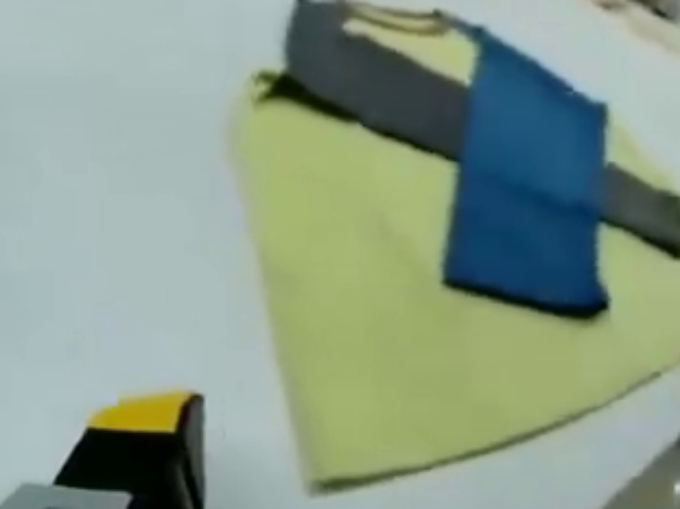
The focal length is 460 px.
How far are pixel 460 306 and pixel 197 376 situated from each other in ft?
0.433

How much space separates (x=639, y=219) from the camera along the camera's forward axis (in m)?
0.294

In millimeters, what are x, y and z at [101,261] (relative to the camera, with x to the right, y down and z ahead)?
(-133, 7, 234)

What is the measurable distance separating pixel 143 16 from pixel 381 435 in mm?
600

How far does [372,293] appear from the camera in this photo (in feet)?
0.765

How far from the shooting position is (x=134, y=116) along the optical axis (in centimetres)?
34.4

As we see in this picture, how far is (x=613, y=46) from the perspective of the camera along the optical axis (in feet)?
2.465

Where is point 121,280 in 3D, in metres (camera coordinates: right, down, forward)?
(-0.116, 0.016, 0.226)

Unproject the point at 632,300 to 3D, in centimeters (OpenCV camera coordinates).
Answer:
(17.3, 3.2, 23.9)

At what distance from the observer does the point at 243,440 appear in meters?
0.175

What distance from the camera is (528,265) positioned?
0.822 feet

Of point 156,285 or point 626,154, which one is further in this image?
point 626,154

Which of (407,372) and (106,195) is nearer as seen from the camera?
(407,372)

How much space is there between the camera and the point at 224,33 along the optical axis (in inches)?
19.59

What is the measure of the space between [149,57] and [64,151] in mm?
186

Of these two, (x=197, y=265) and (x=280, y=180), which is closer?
(x=197, y=265)

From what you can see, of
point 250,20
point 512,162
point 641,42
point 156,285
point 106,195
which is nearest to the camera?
point 156,285

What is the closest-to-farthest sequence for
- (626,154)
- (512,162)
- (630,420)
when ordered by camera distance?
(630,420) < (512,162) < (626,154)

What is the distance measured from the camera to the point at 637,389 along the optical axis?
0.195 m

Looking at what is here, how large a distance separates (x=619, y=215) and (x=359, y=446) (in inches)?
10.00

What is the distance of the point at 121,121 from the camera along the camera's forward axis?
338 millimetres

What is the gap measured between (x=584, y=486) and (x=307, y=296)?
157 mm

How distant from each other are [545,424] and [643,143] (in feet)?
1.273
